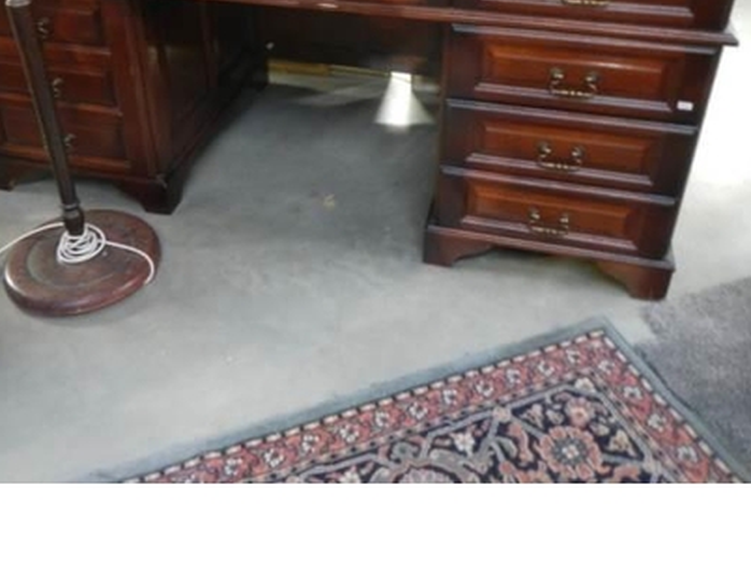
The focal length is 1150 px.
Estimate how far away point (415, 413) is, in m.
1.997
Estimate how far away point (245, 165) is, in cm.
264.7
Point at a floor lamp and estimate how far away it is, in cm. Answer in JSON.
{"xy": [88, 236], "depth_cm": 231.2}
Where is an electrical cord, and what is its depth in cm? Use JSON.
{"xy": [64, 249], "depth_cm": 228.7}
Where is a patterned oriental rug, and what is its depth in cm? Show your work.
Location: (494, 426)
Edge pixels: (135, 482), (684, 409)
Span in pixels = √((684 − 135)² + (482 − 409)²) = 554 px
True span ≈ 94.5 cm
Distance from the camera = focal length × true span ÷ span in pixels = 1150 × 94.5 ÷ 554 = 196.2 cm
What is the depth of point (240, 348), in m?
2.134
